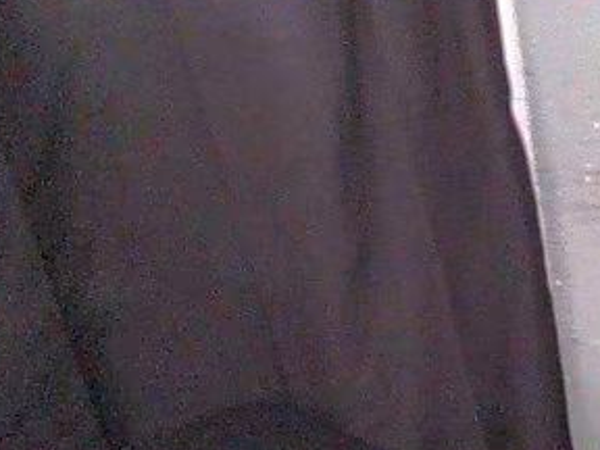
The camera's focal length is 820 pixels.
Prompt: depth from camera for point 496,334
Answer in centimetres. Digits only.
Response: 88.1

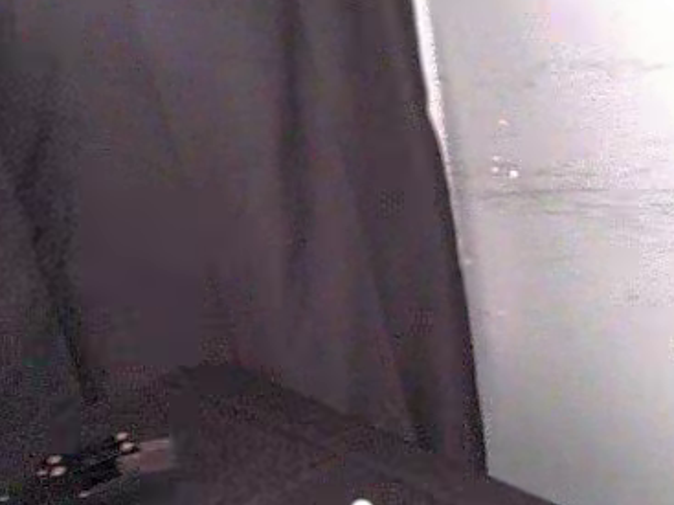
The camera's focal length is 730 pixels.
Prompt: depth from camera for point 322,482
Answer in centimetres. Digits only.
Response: 59.3

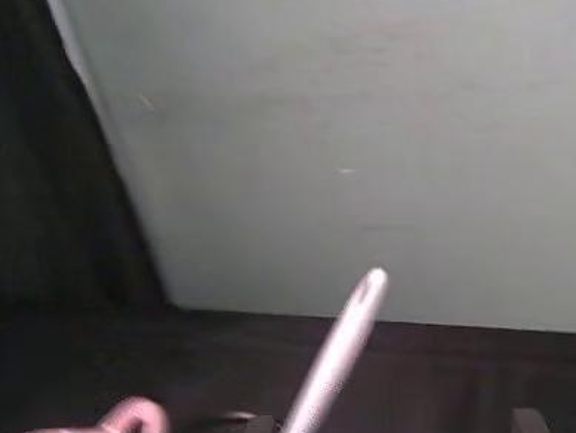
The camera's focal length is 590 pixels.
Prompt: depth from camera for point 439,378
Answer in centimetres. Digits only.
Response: 41.0

